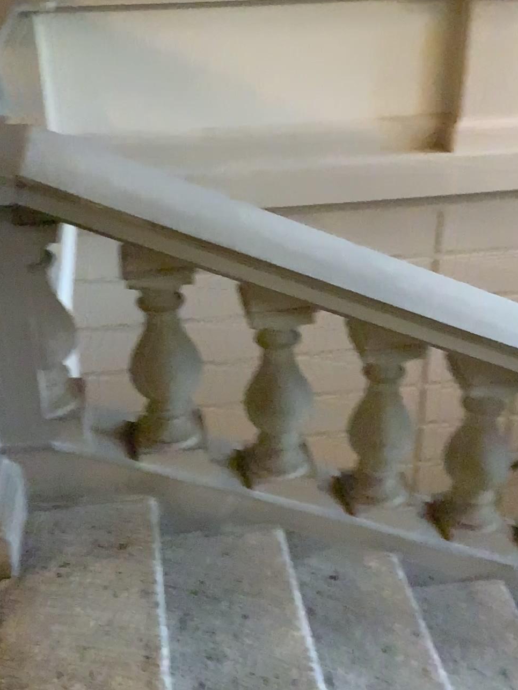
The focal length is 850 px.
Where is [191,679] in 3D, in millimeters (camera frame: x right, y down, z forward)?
(-149, 736, 1936)

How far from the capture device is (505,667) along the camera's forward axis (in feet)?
7.63

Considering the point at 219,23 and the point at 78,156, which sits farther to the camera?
the point at 219,23

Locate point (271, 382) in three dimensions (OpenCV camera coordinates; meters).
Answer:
(0.03, 0.09, 2.20)

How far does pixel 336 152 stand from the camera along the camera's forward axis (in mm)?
4574

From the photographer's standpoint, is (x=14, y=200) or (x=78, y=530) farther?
(x=78, y=530)

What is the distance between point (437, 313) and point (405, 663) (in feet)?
2.88

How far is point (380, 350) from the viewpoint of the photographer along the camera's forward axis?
7.26 feet

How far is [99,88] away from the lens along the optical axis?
4309 mm

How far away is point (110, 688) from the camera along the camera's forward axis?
1.72 meters

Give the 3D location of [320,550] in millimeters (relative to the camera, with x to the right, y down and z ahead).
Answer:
(170, 571, 2417)

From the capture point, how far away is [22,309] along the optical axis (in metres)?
1.97

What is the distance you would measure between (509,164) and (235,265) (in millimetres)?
3168

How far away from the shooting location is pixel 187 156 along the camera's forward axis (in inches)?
175

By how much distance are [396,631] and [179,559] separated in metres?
0.59

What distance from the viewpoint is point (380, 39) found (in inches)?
174

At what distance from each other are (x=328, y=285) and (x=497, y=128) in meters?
3.09

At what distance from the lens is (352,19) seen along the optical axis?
14.3 feet

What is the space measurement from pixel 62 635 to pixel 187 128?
316cm

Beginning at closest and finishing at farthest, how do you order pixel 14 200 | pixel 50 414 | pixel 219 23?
pixel 14 200 → pixel 50 414 → pixel 219 23

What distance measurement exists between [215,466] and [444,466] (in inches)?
31.8

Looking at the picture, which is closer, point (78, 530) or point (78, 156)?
point (78, 156)

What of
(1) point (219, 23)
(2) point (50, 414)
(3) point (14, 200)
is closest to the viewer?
(3) point (14, 200)
